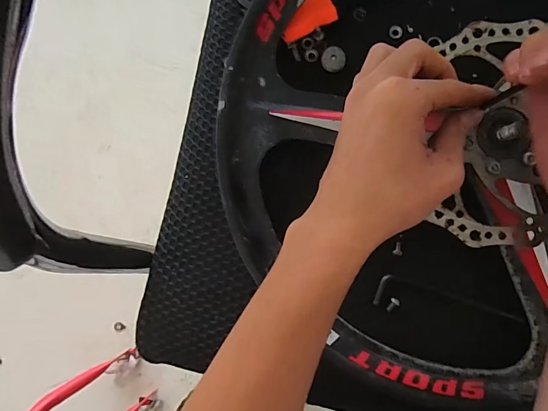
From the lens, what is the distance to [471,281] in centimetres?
29.9

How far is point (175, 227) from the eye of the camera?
35.2 cm

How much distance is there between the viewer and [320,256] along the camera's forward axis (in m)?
0.208

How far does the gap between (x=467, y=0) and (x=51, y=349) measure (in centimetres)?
98.3

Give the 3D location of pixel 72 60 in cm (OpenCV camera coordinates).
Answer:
(-42.3, -31.1, 87.6)

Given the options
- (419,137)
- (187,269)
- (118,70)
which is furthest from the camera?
(118,70)

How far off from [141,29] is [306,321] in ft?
3.041

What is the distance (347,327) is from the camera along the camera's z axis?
30.3 centimetres

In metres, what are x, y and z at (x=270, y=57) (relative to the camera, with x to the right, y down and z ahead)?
(-0.001, -0.119, 0.307)

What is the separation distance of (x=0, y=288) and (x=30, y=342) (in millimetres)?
131

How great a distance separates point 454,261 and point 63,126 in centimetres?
83.1

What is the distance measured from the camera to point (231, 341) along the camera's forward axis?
23.1cm

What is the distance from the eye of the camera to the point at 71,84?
87.5 centimetres

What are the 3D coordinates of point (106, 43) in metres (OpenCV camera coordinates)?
(-0.369, -0.366, 0.912)

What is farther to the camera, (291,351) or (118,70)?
(118,70)

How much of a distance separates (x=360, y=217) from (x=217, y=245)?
16.9 centimetres

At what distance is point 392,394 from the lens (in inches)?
11.37

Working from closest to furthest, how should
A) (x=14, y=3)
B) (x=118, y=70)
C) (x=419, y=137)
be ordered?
(x=14, y=3), (x=419, y=137), (x=118, y=70)

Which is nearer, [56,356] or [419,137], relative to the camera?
[419,137]

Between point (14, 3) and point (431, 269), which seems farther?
point (431, 269)

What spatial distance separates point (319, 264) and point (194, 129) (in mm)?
205

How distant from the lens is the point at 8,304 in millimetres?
884

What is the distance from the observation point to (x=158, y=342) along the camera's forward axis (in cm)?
34.8
